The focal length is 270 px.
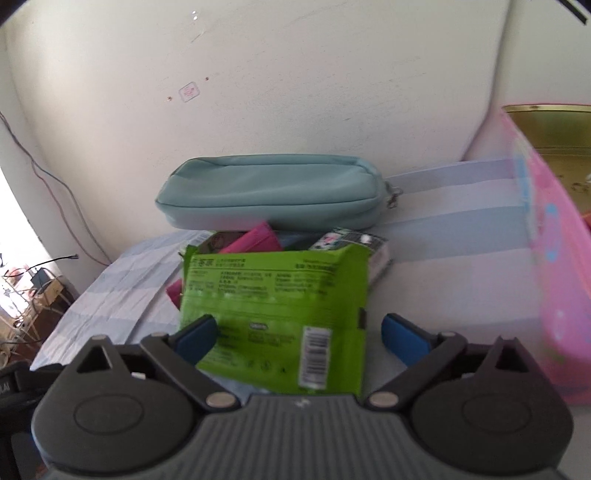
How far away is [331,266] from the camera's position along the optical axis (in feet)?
0.465

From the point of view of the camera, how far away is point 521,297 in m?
0.119

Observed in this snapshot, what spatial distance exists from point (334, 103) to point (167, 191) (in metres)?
0.214

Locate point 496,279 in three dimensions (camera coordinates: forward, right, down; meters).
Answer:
(0.138, 0.119, 0.014)

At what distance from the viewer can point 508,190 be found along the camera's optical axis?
19.9cm

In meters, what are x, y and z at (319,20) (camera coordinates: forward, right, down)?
(0.226, 0.019, -0.267)

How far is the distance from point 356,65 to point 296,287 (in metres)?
0.267

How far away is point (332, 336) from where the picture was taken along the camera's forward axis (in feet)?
0.421

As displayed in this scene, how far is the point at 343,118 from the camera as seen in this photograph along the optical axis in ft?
0.990

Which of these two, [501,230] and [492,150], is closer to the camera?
[501,230]

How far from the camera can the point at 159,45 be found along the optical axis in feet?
0.886

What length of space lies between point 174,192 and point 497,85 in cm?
37.2

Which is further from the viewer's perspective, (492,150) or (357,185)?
(492,150)

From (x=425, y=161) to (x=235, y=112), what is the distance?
10.08 inches

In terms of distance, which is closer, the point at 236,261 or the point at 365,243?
the point at 236,261

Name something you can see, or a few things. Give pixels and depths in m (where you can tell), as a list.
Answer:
- magenta pouch [255, 240]: 0.207 m
- striped bed [443, 266]: 0.167 m
- green packet [275, 314]: 0.137 m
- pink box [554, 259]
- teal case [270, 194]: 0.222 m

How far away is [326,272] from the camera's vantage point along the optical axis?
0.140 metres

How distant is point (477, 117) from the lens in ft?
0.813
